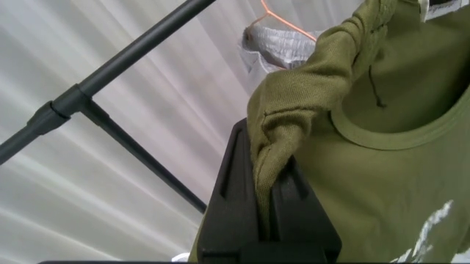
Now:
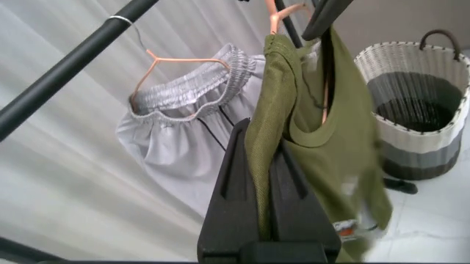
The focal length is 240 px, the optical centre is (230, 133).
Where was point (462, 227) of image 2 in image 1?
out of view
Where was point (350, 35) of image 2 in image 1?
out of view
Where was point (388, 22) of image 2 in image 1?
out of view
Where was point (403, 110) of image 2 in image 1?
out of view
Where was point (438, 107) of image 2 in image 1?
out of view
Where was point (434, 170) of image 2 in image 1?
out of view
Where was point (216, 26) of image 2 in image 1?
out of view
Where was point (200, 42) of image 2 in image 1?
out of view
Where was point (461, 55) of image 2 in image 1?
out of view
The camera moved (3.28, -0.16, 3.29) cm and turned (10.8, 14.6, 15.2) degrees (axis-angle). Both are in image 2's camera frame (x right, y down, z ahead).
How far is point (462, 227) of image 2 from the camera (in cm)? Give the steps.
Same point in image 1: out of view, so can't triangulate
Estimated depth ≈ 83.9 cm
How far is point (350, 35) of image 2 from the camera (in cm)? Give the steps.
Same point in image 1: out of view, so can't triangulate
Estimated depth ≈ 155.6 cm
